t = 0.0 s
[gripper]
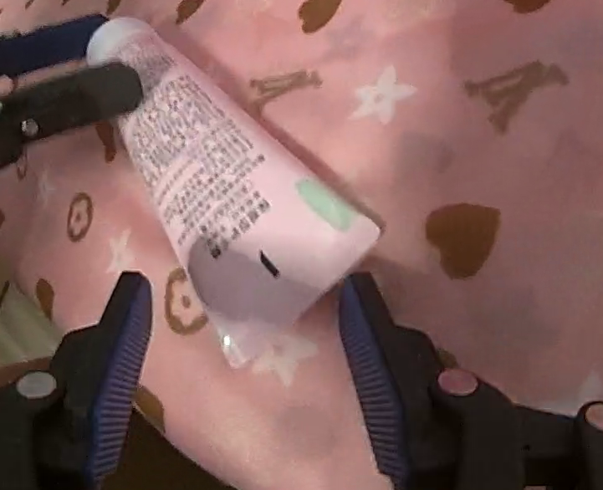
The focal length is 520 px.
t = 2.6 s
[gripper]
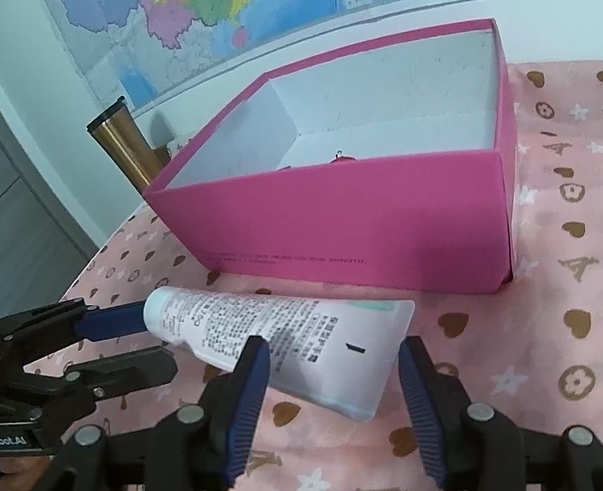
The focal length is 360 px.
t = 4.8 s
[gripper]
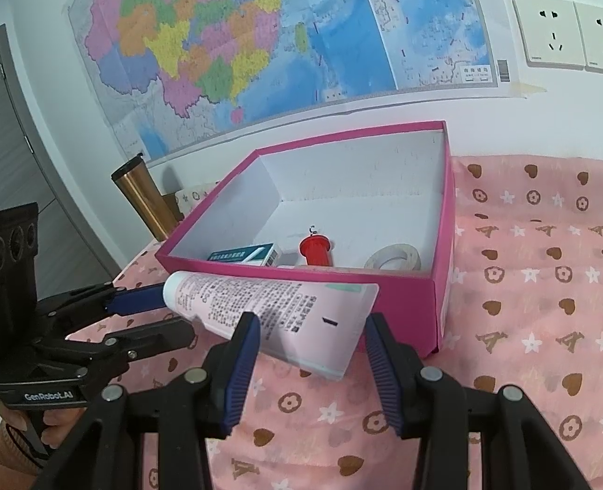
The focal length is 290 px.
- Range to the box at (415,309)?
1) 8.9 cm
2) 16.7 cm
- 2
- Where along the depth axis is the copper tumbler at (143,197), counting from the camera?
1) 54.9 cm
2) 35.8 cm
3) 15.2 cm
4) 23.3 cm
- 1
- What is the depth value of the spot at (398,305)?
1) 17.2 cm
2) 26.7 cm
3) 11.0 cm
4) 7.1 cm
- 1
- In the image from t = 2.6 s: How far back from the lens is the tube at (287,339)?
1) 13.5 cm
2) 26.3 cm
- 1
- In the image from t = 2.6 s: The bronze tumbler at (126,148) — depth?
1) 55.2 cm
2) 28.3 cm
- 1
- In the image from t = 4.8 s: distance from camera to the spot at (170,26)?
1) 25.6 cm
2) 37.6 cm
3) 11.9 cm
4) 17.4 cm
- 2
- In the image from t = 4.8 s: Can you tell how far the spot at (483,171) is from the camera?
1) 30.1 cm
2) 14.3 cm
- 1
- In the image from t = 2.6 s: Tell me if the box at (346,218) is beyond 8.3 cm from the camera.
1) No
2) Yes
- 2
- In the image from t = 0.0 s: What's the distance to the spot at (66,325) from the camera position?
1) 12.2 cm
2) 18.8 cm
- 2
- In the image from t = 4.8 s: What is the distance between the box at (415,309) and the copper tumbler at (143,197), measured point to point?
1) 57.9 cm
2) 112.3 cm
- 1
